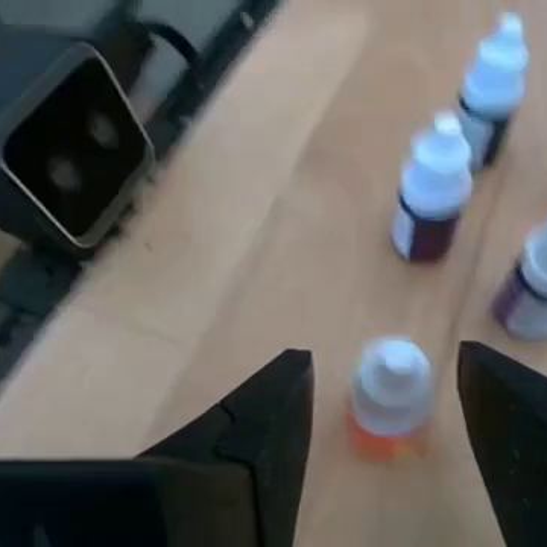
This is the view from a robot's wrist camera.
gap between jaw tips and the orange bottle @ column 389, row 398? 0.02 m
